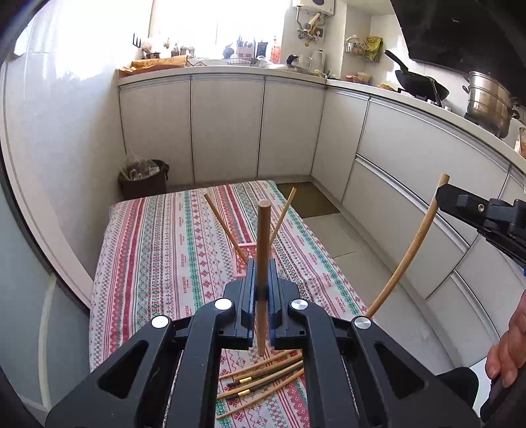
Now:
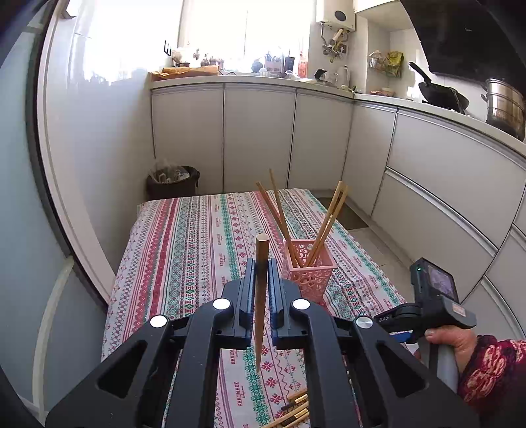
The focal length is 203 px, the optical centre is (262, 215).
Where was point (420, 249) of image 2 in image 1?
[390, 237]
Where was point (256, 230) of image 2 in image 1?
[216, 228]
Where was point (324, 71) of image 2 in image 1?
[296, 57]
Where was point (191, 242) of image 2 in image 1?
[156, 244]
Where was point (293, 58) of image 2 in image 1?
[266, 43]
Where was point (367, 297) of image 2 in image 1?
[319, 295]
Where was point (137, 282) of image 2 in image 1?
[111, 286]
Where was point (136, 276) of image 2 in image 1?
[110, 280]
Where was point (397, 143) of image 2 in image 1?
[368, 132]
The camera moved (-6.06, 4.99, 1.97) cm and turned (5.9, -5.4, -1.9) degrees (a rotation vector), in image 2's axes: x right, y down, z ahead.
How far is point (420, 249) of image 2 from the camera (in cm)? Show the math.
In image 1: (390, 237)
Lens distortion: too large to triangulate
Depth ≈ 70.2 cm
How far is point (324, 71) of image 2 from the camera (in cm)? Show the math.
In image 1: (296, 57)
Lens distortion: too large to triangulate
Depth ≈ 101.6 cm
